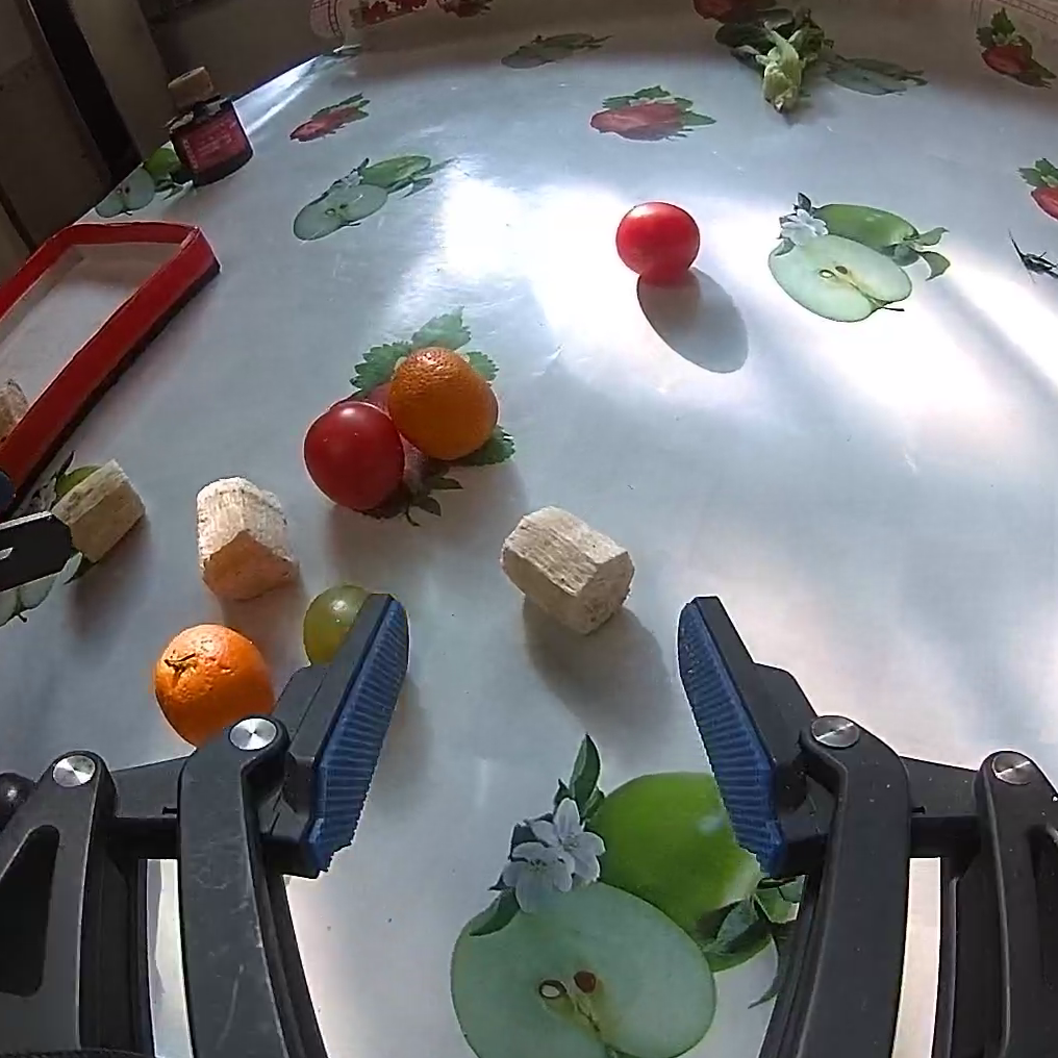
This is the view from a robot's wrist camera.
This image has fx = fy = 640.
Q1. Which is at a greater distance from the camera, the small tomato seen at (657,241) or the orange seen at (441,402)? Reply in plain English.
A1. For the small tomato seen at (657,241) versus the orange seen at (441,402), the deeper object is the small tomato.

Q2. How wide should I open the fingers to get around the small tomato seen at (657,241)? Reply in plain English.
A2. Side to side, the width of the small tomato seen at (657,241) is about 1.3 in.

